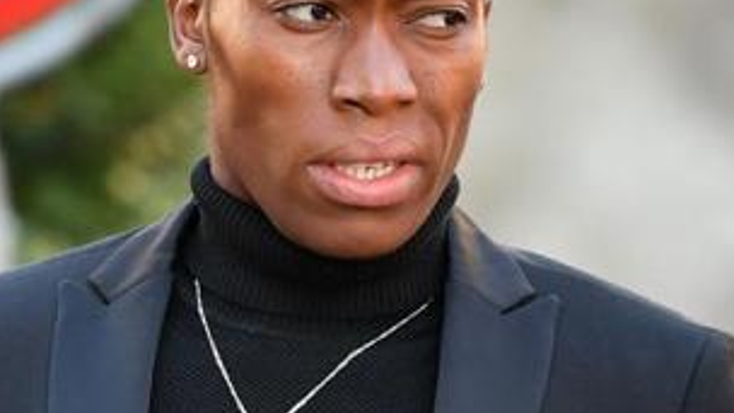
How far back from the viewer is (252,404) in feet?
20.7

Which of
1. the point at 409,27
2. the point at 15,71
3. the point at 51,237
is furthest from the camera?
the point at 51,237

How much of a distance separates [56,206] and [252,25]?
491 centimetres

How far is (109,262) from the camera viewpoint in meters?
6.52

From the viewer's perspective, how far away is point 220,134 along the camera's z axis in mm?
6261

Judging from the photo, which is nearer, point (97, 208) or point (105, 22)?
point (105, 22)

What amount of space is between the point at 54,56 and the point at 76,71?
200 cm

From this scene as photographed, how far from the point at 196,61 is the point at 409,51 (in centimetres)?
41

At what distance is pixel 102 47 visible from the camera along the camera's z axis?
1101cm

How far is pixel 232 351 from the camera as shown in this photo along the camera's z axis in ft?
20.9

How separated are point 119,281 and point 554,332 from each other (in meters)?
0.45

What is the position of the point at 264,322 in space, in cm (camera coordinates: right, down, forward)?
(-10, 11, 637)

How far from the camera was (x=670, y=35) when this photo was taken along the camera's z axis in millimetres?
19817

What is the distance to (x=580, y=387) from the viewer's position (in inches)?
245

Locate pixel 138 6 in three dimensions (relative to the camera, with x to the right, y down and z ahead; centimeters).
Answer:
(-38, -33, 1097)

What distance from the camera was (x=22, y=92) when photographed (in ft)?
36.1

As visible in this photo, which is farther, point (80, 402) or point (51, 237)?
point (51, 237)

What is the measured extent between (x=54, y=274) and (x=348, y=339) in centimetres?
36

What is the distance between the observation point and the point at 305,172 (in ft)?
19.8

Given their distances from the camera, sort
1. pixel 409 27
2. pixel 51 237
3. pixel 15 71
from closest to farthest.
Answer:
1. pixel 409 27
2. pixel 15 71
3. pixel 51 237

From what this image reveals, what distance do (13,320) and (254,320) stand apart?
9.4 inches

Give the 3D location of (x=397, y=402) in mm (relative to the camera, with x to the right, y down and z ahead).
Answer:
(29, 187, 6298)

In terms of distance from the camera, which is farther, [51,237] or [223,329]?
[51,237]
